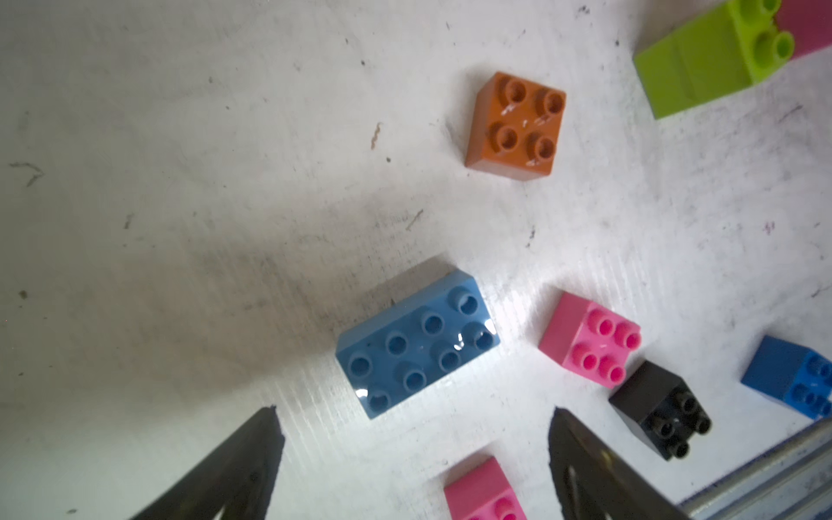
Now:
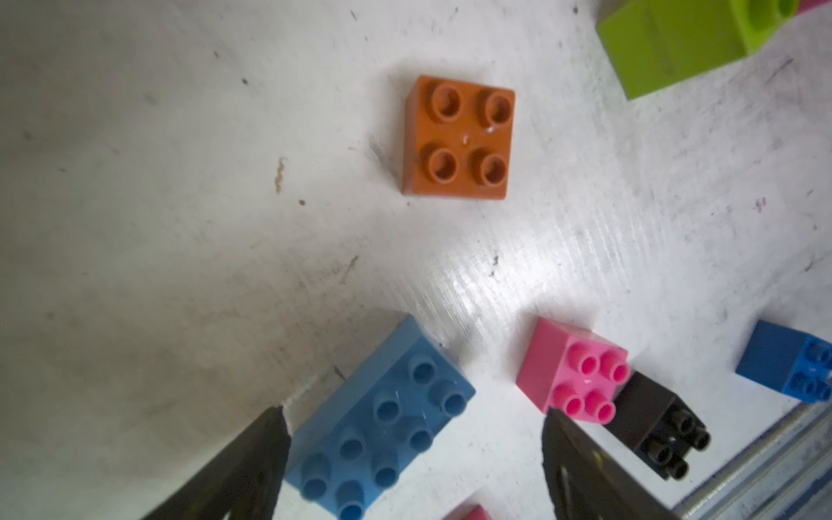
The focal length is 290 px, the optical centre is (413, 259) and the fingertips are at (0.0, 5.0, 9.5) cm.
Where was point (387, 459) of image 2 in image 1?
[420, 368]
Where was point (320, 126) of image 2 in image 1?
[411, 104]
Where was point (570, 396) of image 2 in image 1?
[586, 352]
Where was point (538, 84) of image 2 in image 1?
[582, 96]
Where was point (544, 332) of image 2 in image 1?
[568, 302]
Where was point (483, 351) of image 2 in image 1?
[513, 311]
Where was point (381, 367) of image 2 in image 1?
[433, 294]
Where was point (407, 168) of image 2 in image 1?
[473, 144]
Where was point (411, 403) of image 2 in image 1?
[450, 329]
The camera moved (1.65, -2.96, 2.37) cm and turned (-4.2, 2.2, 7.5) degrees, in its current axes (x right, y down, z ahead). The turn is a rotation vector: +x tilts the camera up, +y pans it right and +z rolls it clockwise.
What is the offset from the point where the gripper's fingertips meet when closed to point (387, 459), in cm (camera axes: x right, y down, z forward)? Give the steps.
Same point in image 1: (420, 368)
Lens distortion: small
Without the rotation = (420, 368) rotated by (4.2, -2.2, -7.5) degrees = (421, 343)
Parallax in y = 343 - 459 = -116 px
Pixels from centre = 343 - 259 = 84 px
Depth = (focal length · move down - pixels from centre · move ahead) / parallax = (290 · (-2.96) - 84 · 2.37) / (-116) = (-858.4 - 199.08) / (-116) = -1057.48 / (-116) = 9.1 cm
Right of the camera ≈ -0.8 cm
Down from the camera ≈ 5.9 cm
From the fingertips = (right, down, depth) - fingertips = (-0.8, 5.9, 9.1) - (0.0, 5.0, 9.5) = (-0.8, 0.9, -0.4) cm
Is that point where the fingertips would close? yes
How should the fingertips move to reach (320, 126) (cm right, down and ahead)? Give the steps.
Same point in image 1: (411, 104)
Lens distortion: small
Without the rotation = (411, 104) rotated by (4.2, -2.2, -7.5) degrees = (377, 78)
Parallax in x = 377 - 320 = 57 px
Pixels from centre = 377 - 413 = -36 px
Depth = (focal length · move right - pixels from centre · move ahead) / parallax = (290 · 1.65 - (-36) · 2.37) / 57 = (478.5 - (-85.32)) / 57 = 563.82 / 57 = 9.9 cm
Right of the camera ≈ -3.2 cm
Down from the camera ≈ -4.3 cm
From the fingertips = (right, down, depth) - fingertips = (-3.2, -4.3, 9.9) - (0.0, 5.0, 9.5) = (-3.2, -9.3, 0.4) cm
Is that point where the fingertips would close? no
